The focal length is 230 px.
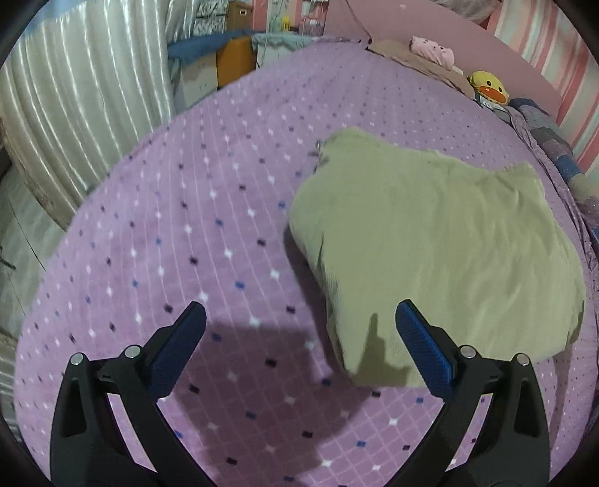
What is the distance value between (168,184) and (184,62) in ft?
4.031

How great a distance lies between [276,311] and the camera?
182 millimetres

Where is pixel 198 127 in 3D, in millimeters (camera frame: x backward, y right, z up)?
(-312, -159, 178)

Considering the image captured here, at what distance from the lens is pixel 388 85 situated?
1.823 ft

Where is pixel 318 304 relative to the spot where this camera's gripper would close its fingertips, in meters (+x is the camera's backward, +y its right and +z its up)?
(-0.059, 0.016, -0.019)

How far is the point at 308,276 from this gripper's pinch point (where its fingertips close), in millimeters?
73

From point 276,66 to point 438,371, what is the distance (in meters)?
0.726

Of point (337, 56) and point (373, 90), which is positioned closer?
point (373, 90)

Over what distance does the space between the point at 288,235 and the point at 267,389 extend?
0.139 m

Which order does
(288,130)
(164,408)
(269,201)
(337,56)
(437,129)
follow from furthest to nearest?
(337,56) → (437,129) → (288,130) → (269,201) → (164,408)

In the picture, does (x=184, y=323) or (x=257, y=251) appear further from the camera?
(x=257, y=251)

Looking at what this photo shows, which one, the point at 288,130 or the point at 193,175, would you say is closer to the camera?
the point at 193,175

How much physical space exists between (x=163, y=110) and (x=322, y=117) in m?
1.187

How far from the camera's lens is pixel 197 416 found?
0.126 meters

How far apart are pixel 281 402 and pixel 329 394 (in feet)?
0.122

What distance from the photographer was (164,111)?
104.1cm

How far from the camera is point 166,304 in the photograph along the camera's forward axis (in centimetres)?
17.0

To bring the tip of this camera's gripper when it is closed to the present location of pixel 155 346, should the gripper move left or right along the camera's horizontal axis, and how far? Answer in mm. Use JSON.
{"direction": "left", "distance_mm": 52}

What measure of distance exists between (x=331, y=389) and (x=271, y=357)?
0.054 m

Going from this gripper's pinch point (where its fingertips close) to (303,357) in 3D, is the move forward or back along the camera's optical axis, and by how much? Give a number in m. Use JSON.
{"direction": "forward", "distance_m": 0.033}

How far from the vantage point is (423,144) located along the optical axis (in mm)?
370

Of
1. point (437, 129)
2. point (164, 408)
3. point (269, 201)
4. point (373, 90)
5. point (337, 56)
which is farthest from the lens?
point (337, 56)

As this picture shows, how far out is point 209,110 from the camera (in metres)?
0.350

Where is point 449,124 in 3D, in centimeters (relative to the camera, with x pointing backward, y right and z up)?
(-47.3, 40.5, 31.2)

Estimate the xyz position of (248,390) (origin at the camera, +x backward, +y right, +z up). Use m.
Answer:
(-0.144, -0.038, -0.112)

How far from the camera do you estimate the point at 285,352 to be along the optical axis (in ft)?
0.540

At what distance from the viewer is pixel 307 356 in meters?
0.165
